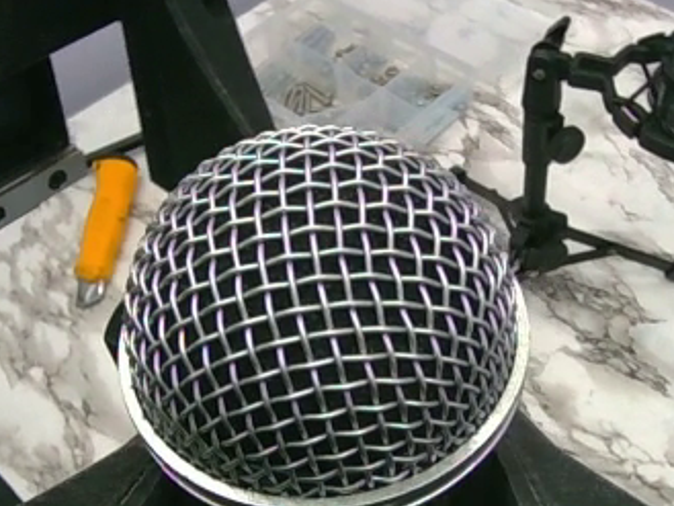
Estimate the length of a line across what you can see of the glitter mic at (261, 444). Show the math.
True size ≈ 4.0 cm
Endpoints: (138, 424), (465, 478)
Size in the image = √((465 - 138)² + (478 - 424)²) = 331 px
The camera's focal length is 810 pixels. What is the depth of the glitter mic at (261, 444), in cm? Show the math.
Depth = focal length · true size / size in the image = 810 · 4.0 / 331 = 9.8 cm
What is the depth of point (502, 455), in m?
0.103
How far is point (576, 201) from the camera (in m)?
0.612
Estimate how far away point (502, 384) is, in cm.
10.1
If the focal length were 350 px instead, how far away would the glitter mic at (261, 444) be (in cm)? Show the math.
Depth = focal length · true size / size in the image = 350 · 4.0 / 331 = 4.2 cm
